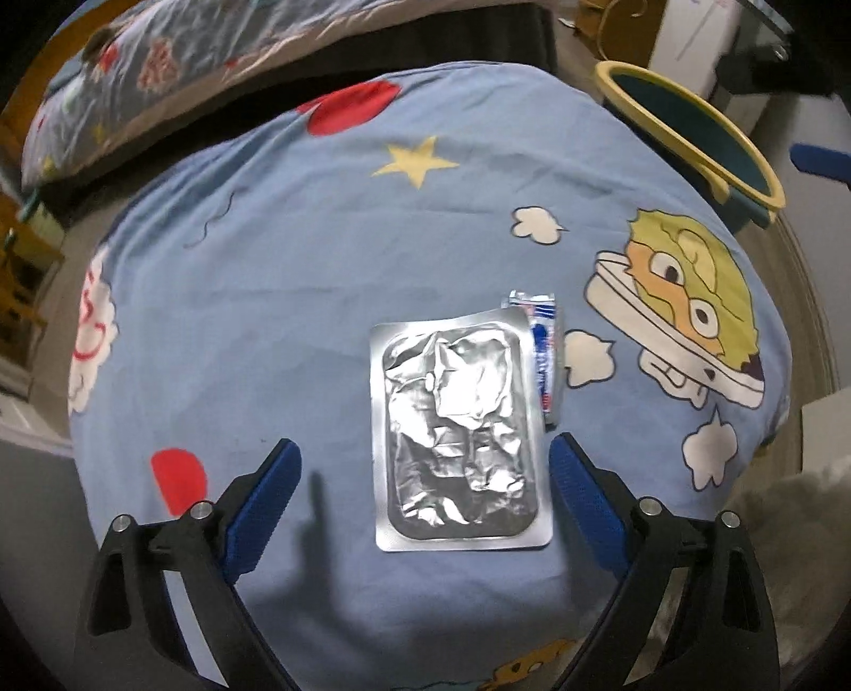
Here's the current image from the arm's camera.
Operator: Find the true width of the silver foil packet at (459, 454). In cm, please.
Robot: 6.8
Operator: Which is at a greater distance from the camera, the blue cartoon blanket at (424, 193) or the silver foil packet at (459, 454)?
Robot: blue cartoon blanket
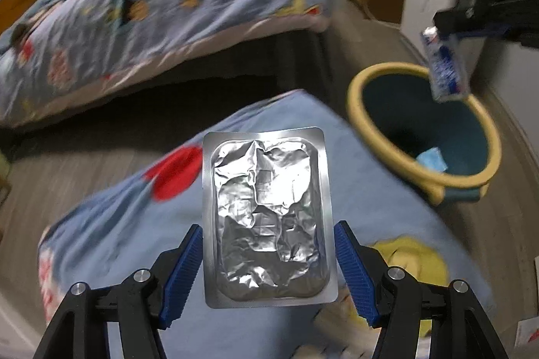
Operator: Which is at a greater distance from the camera, the round bin or the silver foil packet at (269, 241)?
Robot: round bin
